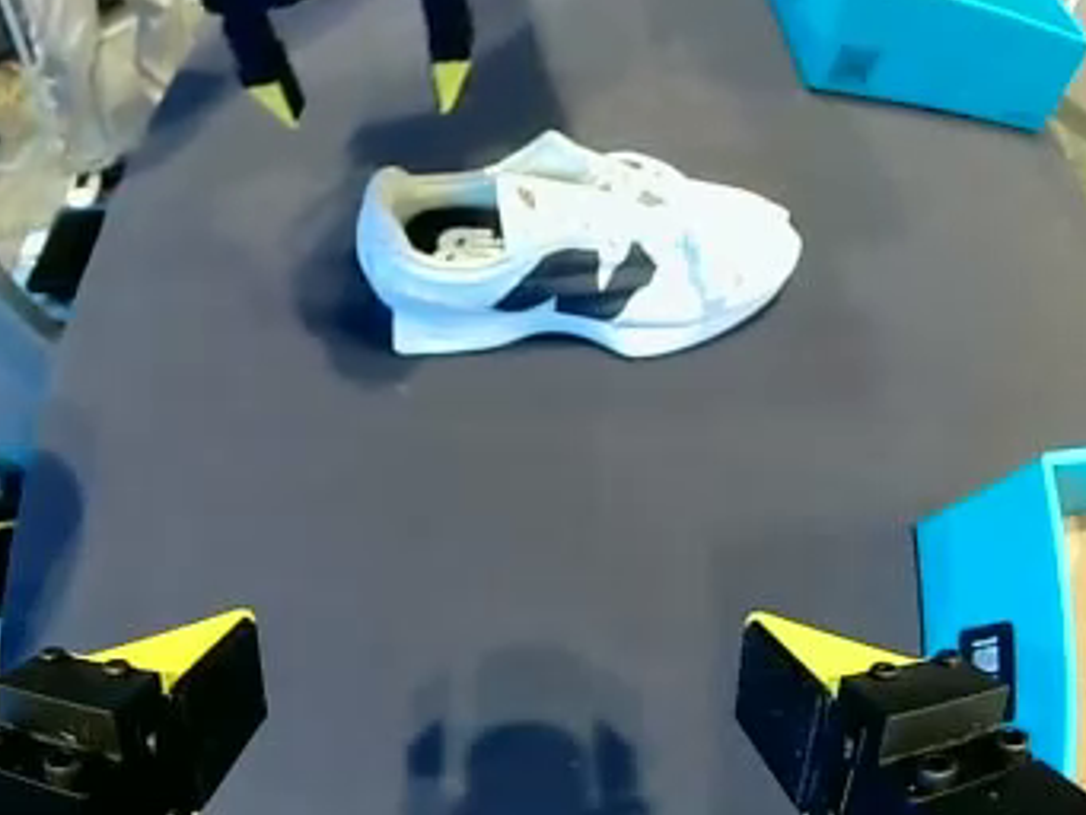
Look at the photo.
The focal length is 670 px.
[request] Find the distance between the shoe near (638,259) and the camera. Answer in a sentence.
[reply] Along the camera's viewing axis, the shoe near (638,259) is 39.3 centimeters out.
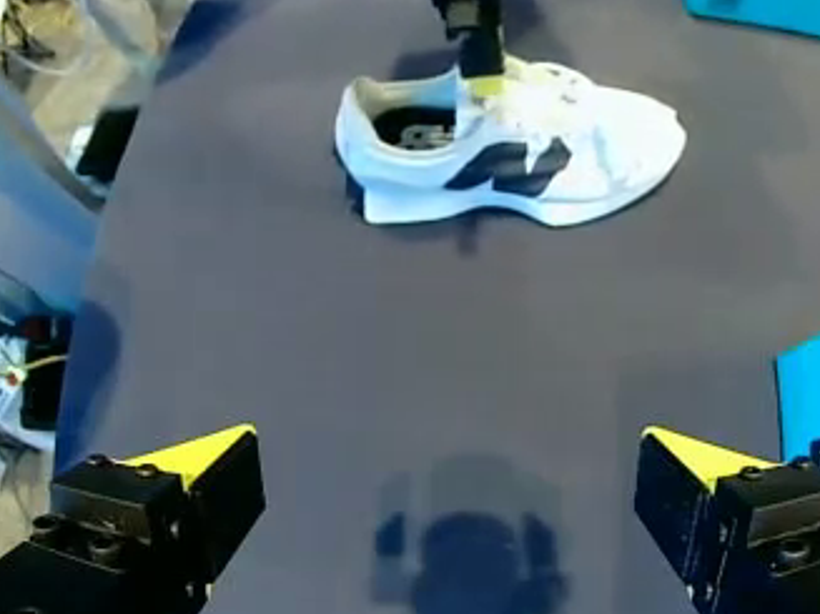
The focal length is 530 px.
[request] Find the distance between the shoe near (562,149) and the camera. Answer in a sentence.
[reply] Along the camera's viewing axis, the shoe near (562,149) is 39.2 centimeters out.
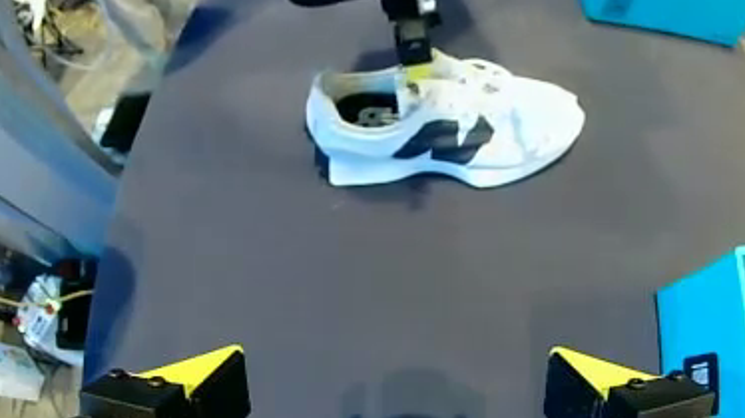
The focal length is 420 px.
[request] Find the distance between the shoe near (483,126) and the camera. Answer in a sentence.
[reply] Along the camera's viewing axis, the shoe near (483,126) is 39.2 centimeters out.
